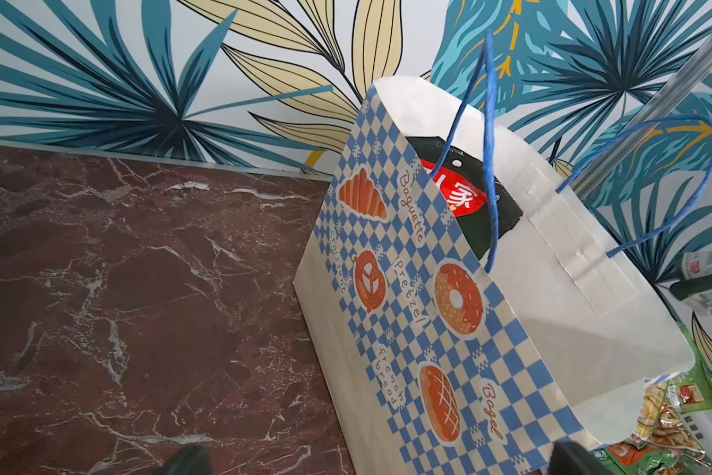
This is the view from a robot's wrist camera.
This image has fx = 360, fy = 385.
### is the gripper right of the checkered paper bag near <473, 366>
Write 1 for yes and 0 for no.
0

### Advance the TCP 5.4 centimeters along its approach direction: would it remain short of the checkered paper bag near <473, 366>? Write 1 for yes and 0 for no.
1

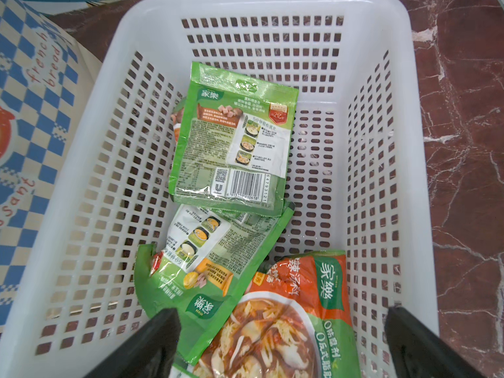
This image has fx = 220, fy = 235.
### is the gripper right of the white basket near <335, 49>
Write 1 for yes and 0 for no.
0

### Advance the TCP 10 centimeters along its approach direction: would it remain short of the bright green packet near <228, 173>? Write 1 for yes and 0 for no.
1

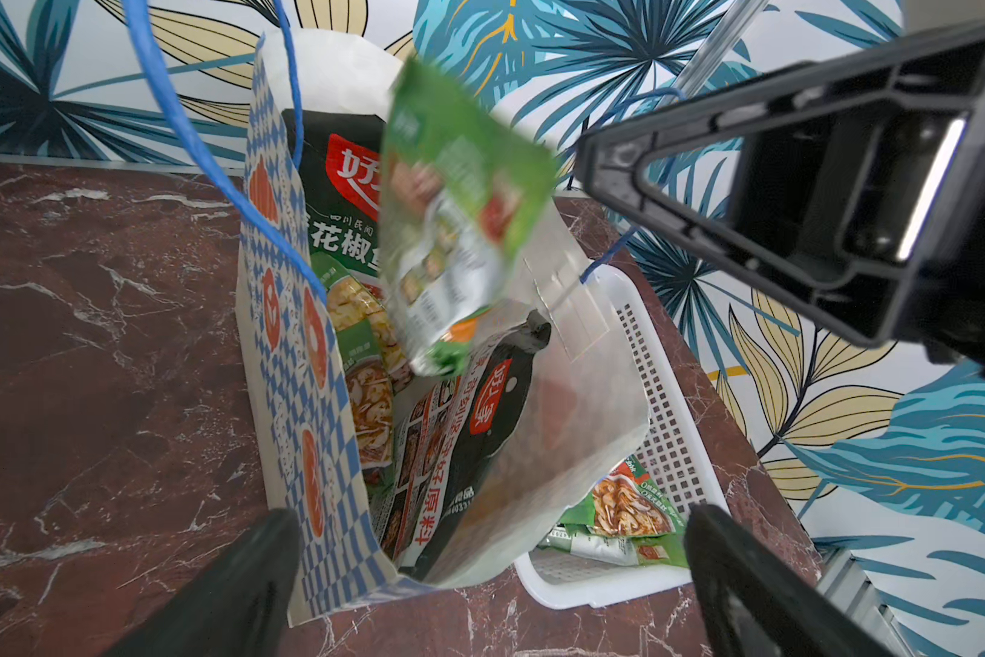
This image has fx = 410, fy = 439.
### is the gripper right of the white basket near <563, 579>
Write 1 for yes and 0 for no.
0

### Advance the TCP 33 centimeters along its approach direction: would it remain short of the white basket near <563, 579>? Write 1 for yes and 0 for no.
0

